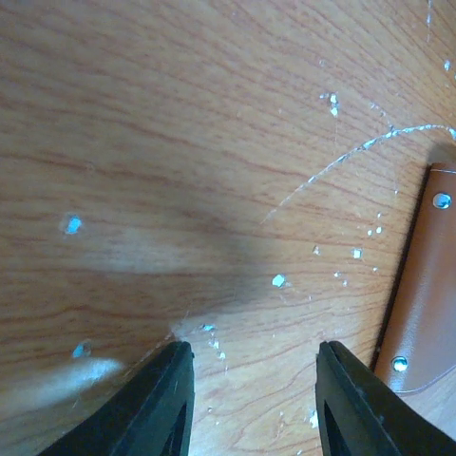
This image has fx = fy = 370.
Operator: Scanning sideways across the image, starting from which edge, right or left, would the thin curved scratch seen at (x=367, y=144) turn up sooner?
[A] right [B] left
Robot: A
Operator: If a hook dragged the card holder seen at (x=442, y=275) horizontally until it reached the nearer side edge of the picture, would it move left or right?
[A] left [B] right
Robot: B
